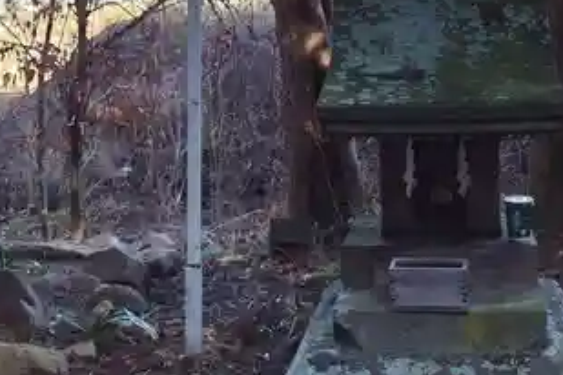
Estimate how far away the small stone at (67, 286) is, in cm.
529.7
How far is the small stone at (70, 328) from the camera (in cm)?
466.0
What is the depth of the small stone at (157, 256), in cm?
599.6
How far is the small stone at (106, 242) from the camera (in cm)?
612.5
